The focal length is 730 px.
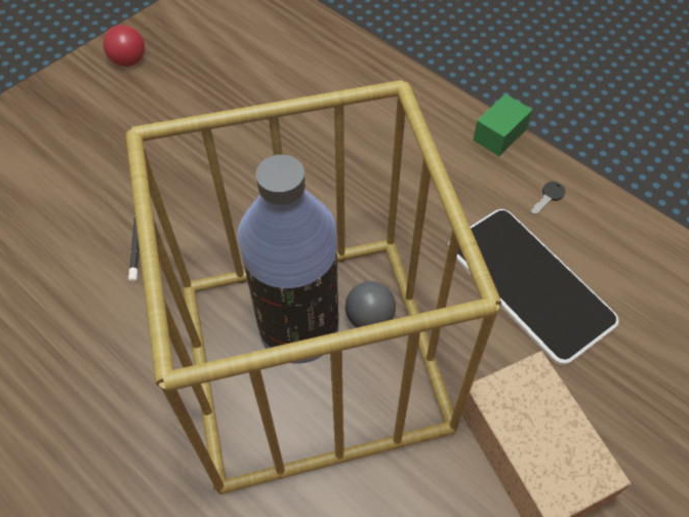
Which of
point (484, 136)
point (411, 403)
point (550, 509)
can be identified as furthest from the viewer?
point (484, 136)

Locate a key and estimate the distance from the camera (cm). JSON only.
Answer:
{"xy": [549, 195], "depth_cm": 69.9}

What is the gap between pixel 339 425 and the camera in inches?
19.38

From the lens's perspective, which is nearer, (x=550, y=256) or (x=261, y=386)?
(x=261, y=386)

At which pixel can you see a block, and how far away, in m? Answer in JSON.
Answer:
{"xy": [501, 124], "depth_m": 0.715}

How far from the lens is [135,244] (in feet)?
2.186

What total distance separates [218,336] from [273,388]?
6.7 cm

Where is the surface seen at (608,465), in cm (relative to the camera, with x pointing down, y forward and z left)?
(14.7, 51.1, -18.8)

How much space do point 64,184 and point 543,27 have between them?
1.646m

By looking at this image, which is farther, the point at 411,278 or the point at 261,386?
the point at 411,278

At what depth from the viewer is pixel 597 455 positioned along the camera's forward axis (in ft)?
1.689

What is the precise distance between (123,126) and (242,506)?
1.344 feet

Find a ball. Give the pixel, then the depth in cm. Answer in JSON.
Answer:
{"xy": [123, 45], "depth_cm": 76.9}

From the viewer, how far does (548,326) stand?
2.019 feet

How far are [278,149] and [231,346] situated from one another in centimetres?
18.7

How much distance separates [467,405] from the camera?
1.837 ft

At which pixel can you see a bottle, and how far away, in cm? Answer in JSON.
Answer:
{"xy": [289, 256], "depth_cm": 48.3}

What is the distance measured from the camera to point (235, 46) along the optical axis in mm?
820

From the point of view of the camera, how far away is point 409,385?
465mm

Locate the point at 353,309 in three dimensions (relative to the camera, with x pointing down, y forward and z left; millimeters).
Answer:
(42, 597, -7)

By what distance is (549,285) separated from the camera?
0.638 metres
